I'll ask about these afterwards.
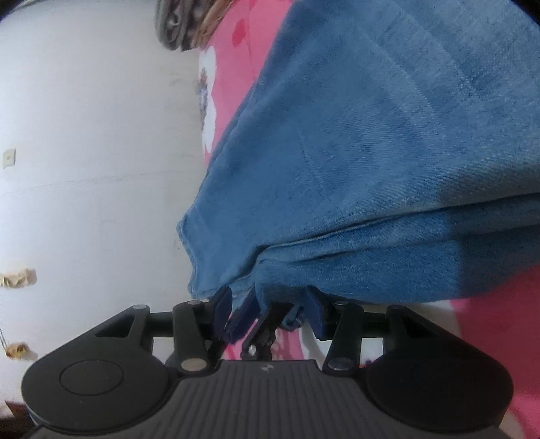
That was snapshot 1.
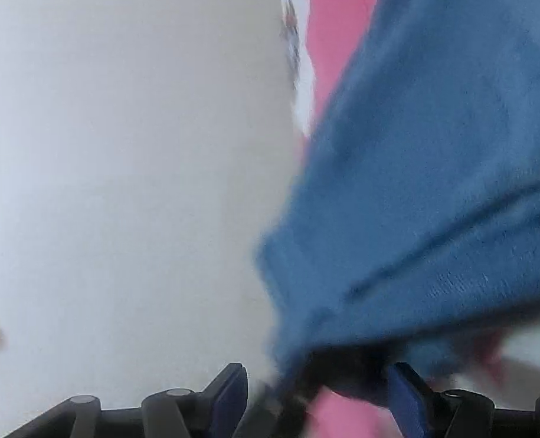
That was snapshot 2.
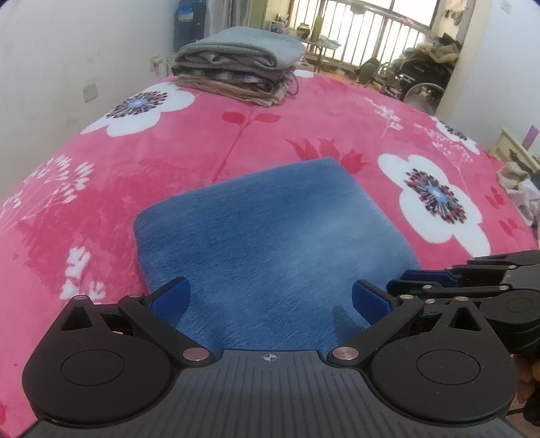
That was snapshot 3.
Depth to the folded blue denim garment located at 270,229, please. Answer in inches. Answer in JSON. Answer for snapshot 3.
{"estimate_in": 7.9}
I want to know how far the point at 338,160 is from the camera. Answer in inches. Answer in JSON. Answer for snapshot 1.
{"estimate_in": 4.9}
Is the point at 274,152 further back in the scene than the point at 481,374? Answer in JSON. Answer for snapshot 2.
{"estimate": true}
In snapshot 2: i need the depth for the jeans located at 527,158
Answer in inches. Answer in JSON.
{"estimate_in": 4.1}
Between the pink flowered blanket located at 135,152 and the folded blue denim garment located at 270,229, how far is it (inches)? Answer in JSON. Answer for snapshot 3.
{"estimate_in": 9.6}
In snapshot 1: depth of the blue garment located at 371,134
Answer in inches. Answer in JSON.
{"estimate_in": 4.0}
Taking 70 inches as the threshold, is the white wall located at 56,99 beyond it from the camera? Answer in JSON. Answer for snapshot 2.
{"estimate": false}
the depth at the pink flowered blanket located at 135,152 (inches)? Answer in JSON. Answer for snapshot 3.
{"estimate_in": 12.2}
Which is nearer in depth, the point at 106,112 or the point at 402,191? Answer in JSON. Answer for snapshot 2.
{"estimate": "point at 402,191"}
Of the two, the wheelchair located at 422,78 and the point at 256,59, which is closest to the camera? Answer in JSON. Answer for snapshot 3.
{"estimate": "point at 256,59"}
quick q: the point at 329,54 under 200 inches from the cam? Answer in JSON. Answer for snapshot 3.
{"estimate": true}
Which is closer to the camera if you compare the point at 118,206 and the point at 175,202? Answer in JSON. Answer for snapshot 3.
{"estimate": "point at 175,202"}
